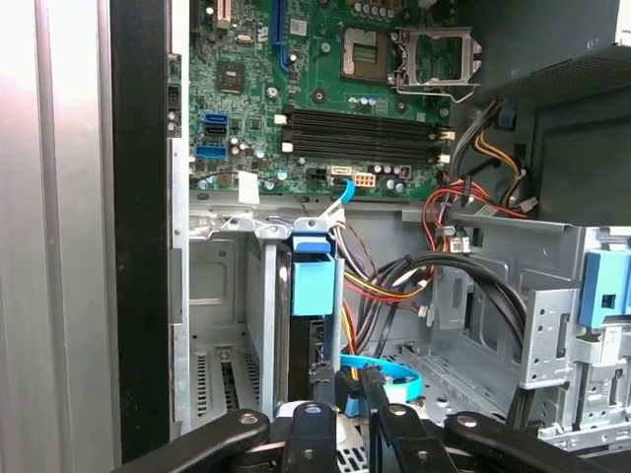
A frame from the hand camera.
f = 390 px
Q1. What's the extra depth of the surface at (588, 438) beyond the disk seen at (315, 297) in cm? Return JSON.
A1. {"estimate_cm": 5.2}

Q2. What's the extra depth of the surface at (330, 237) beyond the surface at (400, 412) in cm? Return JSON.
A2. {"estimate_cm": 8.0}

Q3. What's the extra depth of the surface at (471, 37) beyond the surface at (533, 259) in cm? Return JSON.
A3. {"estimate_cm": 6.1}

Q4. What's the extra depth of the surface at (489, 161) beyond the surface at (461, 235) in cm? Return JSON.
A4. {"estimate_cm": 5.3}

